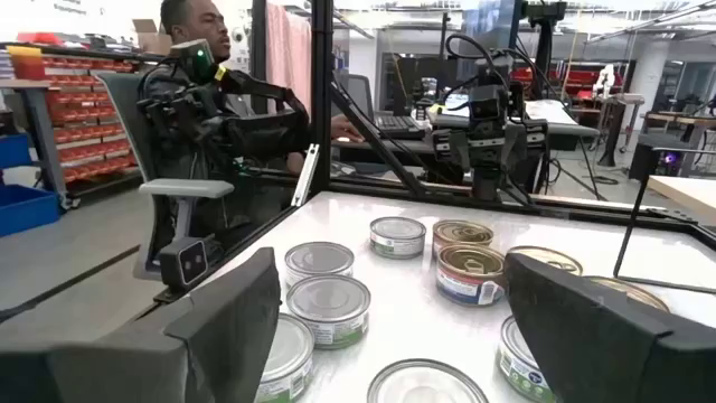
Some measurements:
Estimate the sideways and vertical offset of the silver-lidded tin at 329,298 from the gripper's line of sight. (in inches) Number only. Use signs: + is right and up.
(-1.8, -6.2)
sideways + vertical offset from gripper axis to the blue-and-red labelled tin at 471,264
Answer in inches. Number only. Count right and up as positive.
(4.5, -6.3)
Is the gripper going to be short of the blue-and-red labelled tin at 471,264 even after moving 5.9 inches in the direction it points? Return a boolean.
true
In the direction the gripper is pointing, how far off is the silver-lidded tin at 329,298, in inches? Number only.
8.2
